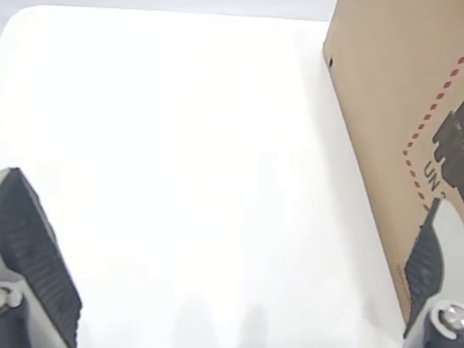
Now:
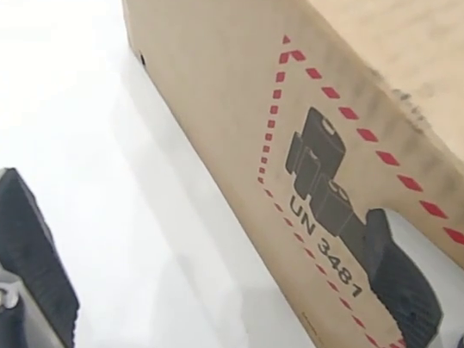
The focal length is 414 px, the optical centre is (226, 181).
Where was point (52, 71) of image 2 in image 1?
[257, 87]
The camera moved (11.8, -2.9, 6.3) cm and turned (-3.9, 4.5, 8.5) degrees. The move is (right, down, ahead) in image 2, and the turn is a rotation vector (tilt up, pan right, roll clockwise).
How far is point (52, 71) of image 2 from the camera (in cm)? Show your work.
Match in image 1: (257, 87)
Lens distortion: small
Corrected for the turn = (257, 87) rotated by (3.9, -4.5, -8.5) degrees = (208, 56)
Disparity in x = 208 - 52 = 156 px
Pixels from centre = 208 - 226 = -18 px
Depth = (focal length · move right - pixels from centre · move ahead) / disparity = (414 · 11.8 - (-18) · 6.3) / 156 = (4885.2 - (-113.4)) / 156 = 4998.6 / 156 = 32.0 cm
